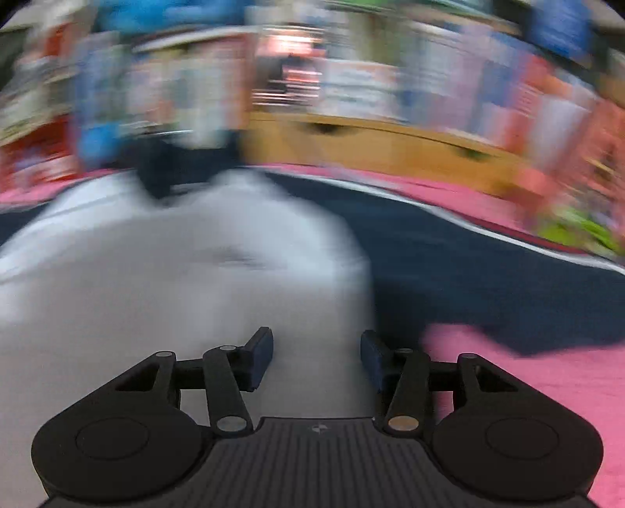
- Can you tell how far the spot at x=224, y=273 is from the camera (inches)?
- It's about 8.7 inches away.
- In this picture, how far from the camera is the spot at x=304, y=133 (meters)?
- It's about 0.417 meters away.
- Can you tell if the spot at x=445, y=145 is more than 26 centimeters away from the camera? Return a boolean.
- True
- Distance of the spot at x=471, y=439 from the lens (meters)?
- The camera is 0.047 meters from the spot at x=471, y=439.
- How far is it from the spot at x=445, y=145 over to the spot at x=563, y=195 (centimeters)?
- It comes to 20.7 centimeters.
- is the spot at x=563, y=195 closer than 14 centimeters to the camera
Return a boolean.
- False
